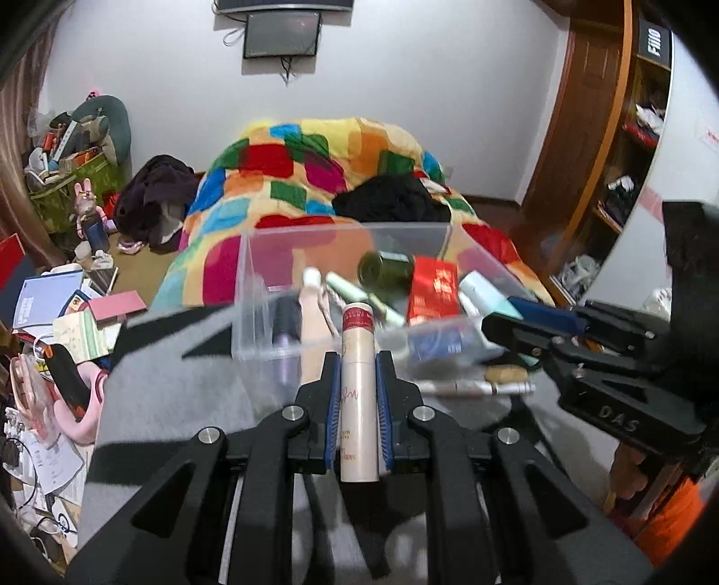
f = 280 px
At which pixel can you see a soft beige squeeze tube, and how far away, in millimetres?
(312,315), 263 millimetres

